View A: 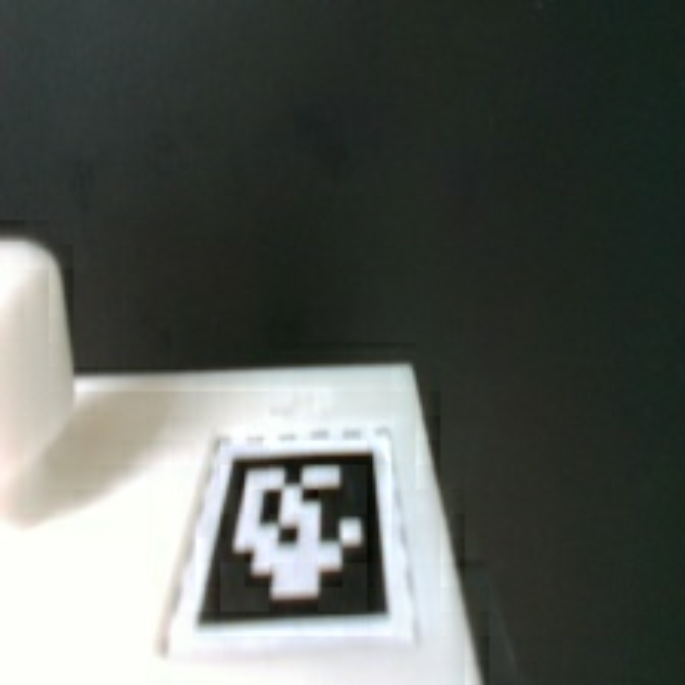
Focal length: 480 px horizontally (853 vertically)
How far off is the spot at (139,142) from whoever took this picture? about 0.127 m
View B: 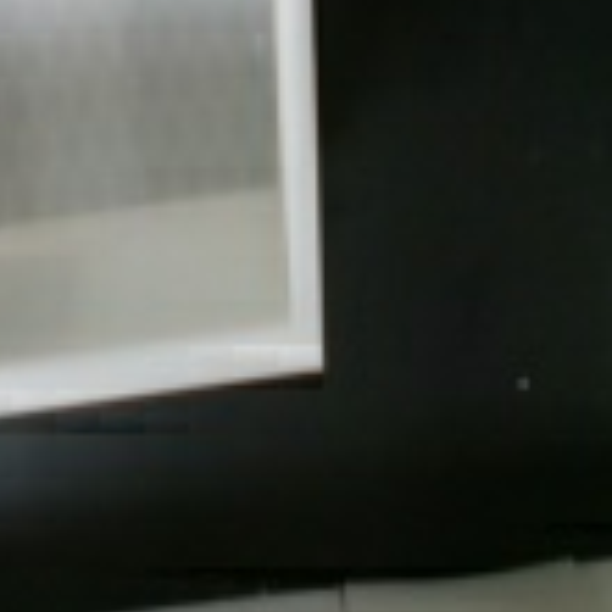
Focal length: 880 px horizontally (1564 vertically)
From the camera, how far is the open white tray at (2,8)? about 0.166 m
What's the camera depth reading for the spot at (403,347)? about 0.190 m
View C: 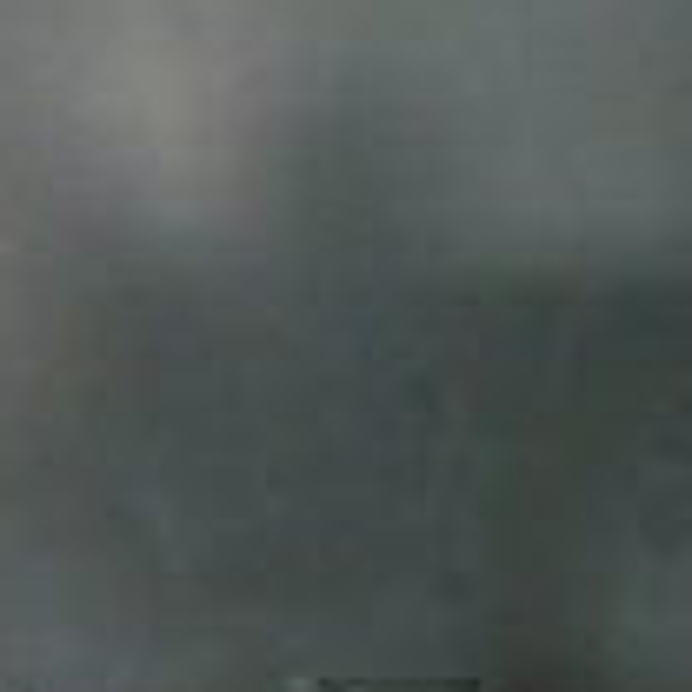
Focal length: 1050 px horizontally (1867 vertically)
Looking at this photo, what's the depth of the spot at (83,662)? about 0.109 m
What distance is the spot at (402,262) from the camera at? about 0.097 m
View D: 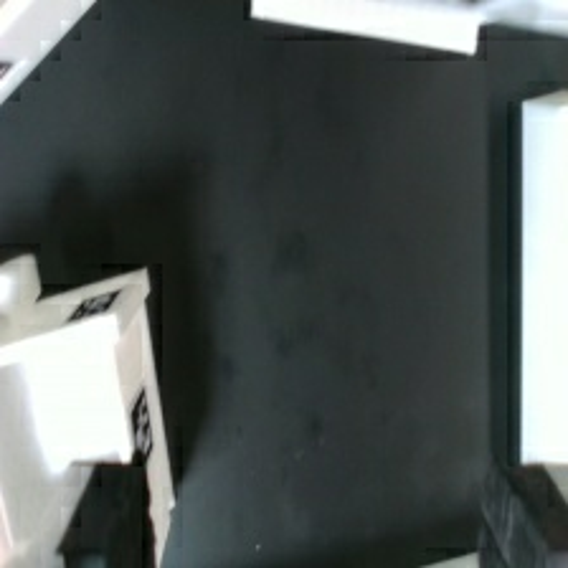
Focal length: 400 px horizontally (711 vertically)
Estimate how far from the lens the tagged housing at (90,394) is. about 0.230 m
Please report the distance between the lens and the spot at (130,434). about 0.192 m
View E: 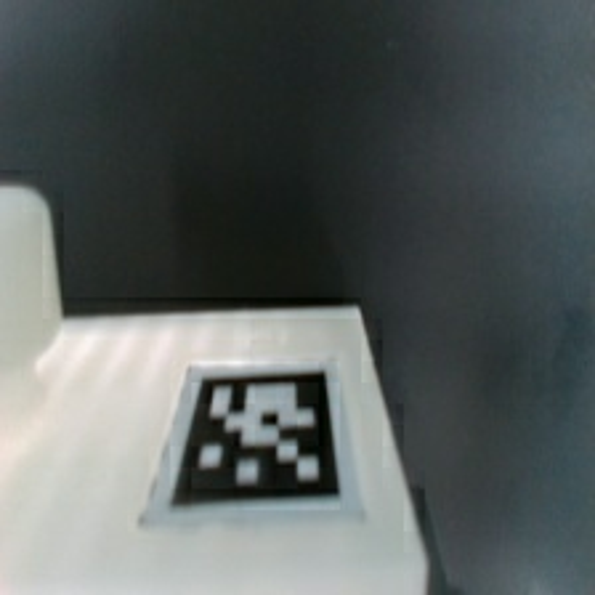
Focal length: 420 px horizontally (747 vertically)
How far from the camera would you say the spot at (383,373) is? about 0.088 m
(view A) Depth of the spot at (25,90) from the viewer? about 0.124 m
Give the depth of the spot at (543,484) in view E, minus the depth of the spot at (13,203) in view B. -0.081 m
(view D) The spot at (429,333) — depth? about 0.230 m
